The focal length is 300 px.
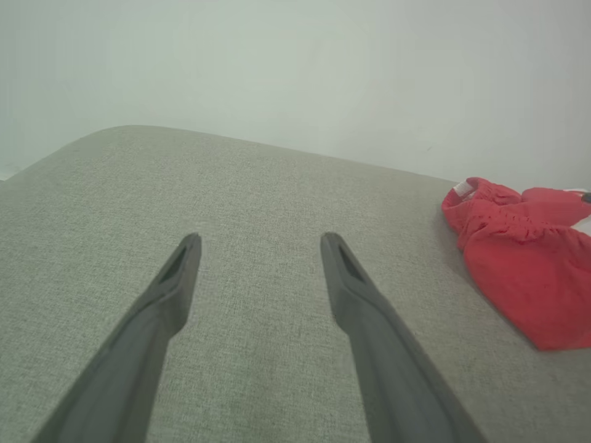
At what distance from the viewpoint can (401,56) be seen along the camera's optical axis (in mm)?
545

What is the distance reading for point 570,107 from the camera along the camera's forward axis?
1.917 feet

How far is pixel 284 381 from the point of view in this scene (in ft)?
0.55

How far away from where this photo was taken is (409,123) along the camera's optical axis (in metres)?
0.60

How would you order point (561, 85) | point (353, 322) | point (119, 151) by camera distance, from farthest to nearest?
point (561, 85) → point (119, 151) → point (353, 322)

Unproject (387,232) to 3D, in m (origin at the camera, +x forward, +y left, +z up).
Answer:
(0.296, -0.087, -0.011)

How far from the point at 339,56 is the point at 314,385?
1.777ft

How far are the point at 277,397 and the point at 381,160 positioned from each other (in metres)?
0.56

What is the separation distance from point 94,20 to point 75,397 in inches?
27.42

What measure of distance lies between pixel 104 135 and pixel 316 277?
378 millimetres

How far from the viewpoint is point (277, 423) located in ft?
0.50

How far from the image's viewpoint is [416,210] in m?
0.34

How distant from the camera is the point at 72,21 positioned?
50.7 cm

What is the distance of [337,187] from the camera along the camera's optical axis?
1.172ft

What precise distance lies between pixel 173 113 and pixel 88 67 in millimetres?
187

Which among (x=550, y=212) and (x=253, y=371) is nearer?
(x=253, y=371)

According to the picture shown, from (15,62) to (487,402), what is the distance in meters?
0.90

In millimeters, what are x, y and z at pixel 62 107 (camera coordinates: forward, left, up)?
(585, 503, 249)

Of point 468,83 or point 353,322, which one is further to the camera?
point 468,83

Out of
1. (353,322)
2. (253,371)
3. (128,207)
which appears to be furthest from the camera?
(128,207)

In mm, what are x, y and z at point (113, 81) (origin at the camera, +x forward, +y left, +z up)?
(561, 364, 284)

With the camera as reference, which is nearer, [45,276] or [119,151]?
[45,276]

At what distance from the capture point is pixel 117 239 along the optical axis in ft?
0.73
